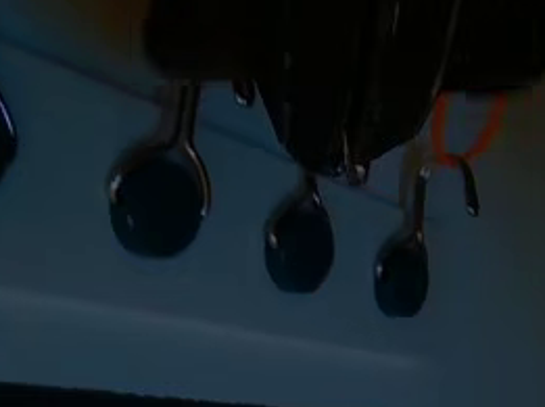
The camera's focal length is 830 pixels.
Input: Check the photo: how much farther is pixel (x=214, y=370) than pixel (x=1, y=153)? In metres, please. No need to be exact.
Output: 0.04 meters
Input: quick q: pixel (x=243, y=165) farther from cam than pixel (x=376, y=44)?
a) No
b) Yes
Output: b
Input: Check whether pixel (x=182, y=251) lies at a greater depth than pixel (x=372, y=382).
a) Yes
b) No
Output: b
Input: Find the distance between pixel (x=90, y=274) and the camera.
a) 0.14 meters
b) 0.09 meters
c) 0.22 meters
Output: a
Input: I'd like to know the distance between pixel (x=1, y=153) and pixel (x=243, y=165).
a) 0.07 meters
b) 0.05 meters
Output: b
Input: Determine the distance from pixel (x=182, y=251) to pixel (x=214, y=370). In metres, please. No need to be exact.
Output: 0.03 meters
Input: Quick check: how far is pixel (x=372, y=382) from pixel (x=90, y=274)?
a) 0.03 meters
b) 0.09 meters
c) 0.05 meters
Output: b
